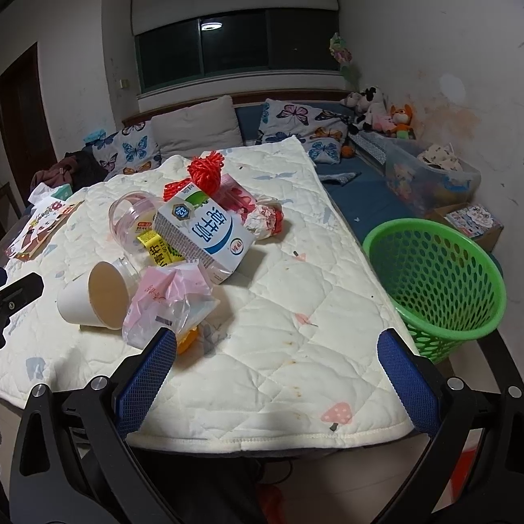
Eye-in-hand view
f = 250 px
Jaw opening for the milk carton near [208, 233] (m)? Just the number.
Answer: 0.071
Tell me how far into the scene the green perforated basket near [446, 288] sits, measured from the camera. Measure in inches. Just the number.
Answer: 17.5
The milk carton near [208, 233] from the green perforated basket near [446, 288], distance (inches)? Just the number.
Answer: 19.1
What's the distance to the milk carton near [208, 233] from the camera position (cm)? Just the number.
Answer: 26.3
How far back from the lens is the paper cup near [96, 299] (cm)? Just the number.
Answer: 20.6
